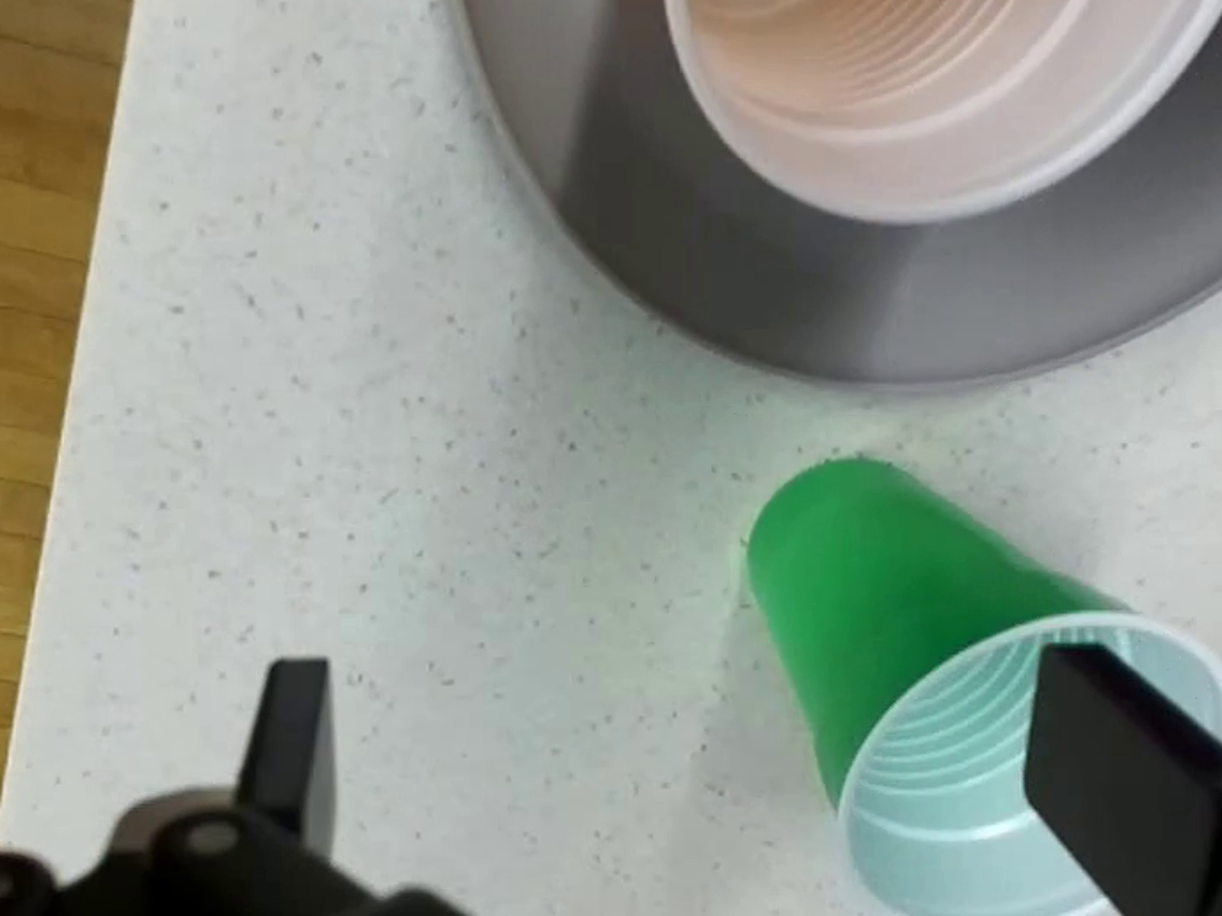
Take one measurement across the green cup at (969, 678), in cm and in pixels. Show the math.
Real size ≈ 8.4 cm
Opposite edges: (857, 873), (1035, 565)
Size in pixels = √((1035 - 857)² + (873 - 565)²) = 356 px
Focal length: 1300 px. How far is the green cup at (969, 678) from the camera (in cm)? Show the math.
Distance = focal length × real size / size in pixels = 1300 × 8.4 / 356 = 30.7 cm
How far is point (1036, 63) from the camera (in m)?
0.231
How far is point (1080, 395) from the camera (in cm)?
36.4
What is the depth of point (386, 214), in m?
0.324
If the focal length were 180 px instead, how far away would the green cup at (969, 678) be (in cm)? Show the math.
Distance = focal length × real size / size in pixels = 180 × 8.4 / 356 = 4.2 cm
